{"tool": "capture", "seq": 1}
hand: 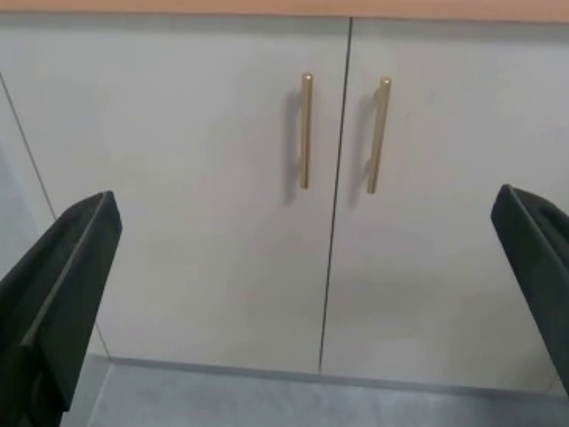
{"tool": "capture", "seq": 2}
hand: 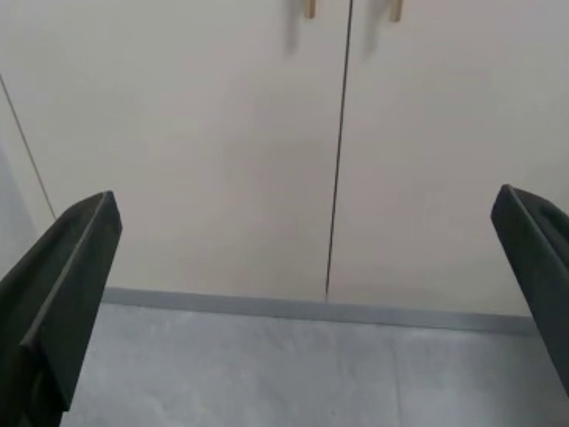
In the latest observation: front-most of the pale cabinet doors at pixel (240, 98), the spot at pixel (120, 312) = the pale cabinet doors at pixel (240, 98)
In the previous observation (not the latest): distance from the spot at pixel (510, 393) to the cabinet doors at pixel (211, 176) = 31.7 inches
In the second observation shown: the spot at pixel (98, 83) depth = 23.1 inches
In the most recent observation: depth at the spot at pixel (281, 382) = 33.1 inches
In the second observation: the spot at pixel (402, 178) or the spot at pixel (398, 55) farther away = the spot at pixel (402, 178)
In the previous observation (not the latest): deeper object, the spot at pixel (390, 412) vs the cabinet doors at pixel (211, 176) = the spot at pixel (390, 412)
